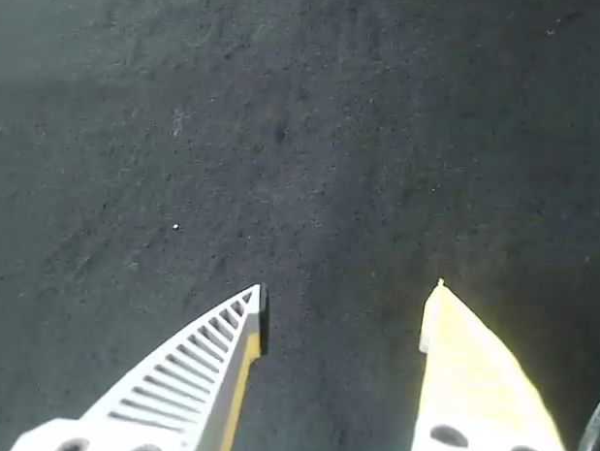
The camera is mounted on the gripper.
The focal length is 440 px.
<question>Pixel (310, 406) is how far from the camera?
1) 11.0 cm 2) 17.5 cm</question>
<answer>2)</answer>
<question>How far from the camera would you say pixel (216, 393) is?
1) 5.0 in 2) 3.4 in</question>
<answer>2)</answer>
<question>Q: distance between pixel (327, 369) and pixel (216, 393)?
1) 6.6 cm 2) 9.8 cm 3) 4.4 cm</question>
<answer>2)</answer>
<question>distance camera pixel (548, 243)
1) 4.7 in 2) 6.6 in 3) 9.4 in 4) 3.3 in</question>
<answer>2)</answer>
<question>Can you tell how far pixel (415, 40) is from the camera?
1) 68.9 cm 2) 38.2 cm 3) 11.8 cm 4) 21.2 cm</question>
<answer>4)</answer>
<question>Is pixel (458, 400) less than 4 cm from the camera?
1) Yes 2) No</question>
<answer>2)</answer>
